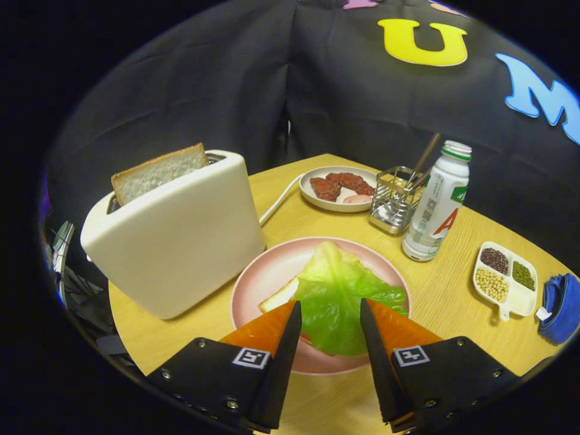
Input: Along the viewing direction, how far away is the toaster at (176,235)? No need to be exact. Answer in a sentence.
Output: It's roughly 18 cm from the lens.
Input: Give me the depth of the wooden table at (454,290). No need to be exact. Tell me briefly.
Output: Around 19 cm.
Input: What's the depth to the pink plate at (260,272)? No need to be exact. Tell me briefly.
Output: 25 cm, roughly.
Input: Find the depth of the spot at (370,84). No need to be exact. Tell me briefly.
Output: 46 cm or so.
Input: Does the spot at (244,291) fall at a range of less than 15 cm from the camera? Return a boolean.
Output: False
Input: Estimate the distance from the camera to the spot at (392,93). No need to be exact. Tell me briefly.
Output: About 43 cm from the camera.
